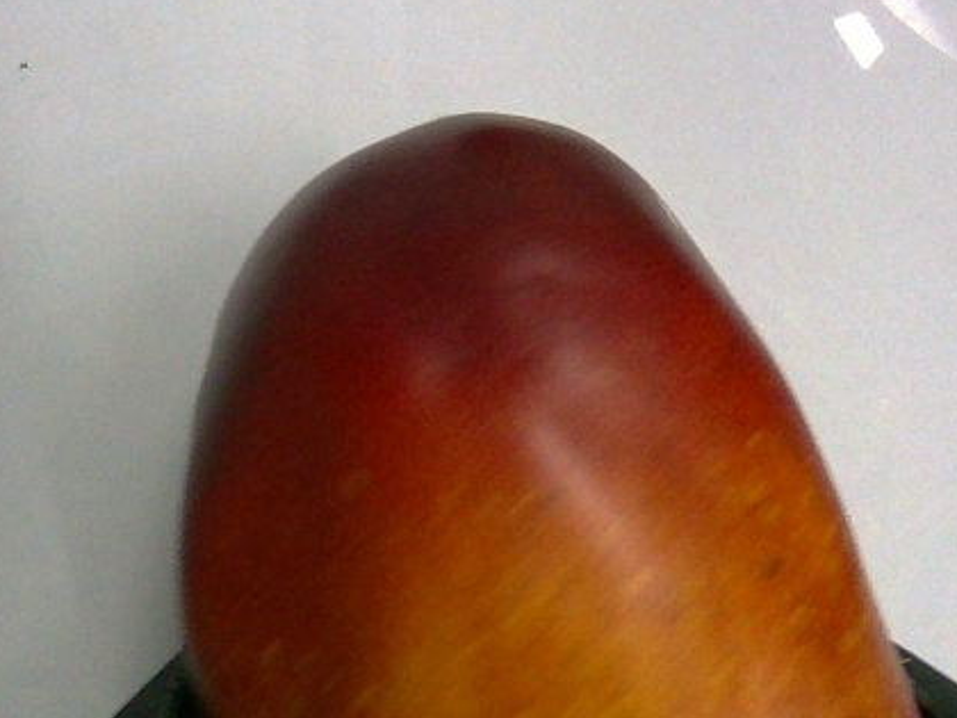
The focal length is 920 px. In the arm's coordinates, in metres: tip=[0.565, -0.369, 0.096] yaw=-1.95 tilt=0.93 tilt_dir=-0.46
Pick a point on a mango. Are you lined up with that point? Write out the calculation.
Mango: at (536, 609)
Going straight down, the gripper lands at: (523, 653)
Error right in the picture ≈ -0.006 m
Error up in the picture ≈ -0.004 m
Picture right, in the arm's axes = (cos(yaw), sin(yaw)) = (cos(-1.95), sin(-1.95)) = (-0.370, -0.929)
Picture up, in the arm's axes = (-sin(yaw), cos(yaw)) = (0.929, -0.370)
Move = error right * picture right + error up * picture up = -0.006 * (-0.370, -0.929) + (-0.004) * (0.929, -0.370) = (-0.001, 0.007) m
New position = tip + move = (0.565, -0.369) + (-0.001, 0.007) = (0.564, -0.362) m
Length of the move = sqrt((-0.001)^2 + 0.007^2) = 0.007 m
Lined up (within 0.02 m)? 0.007 < 0.02, so yes
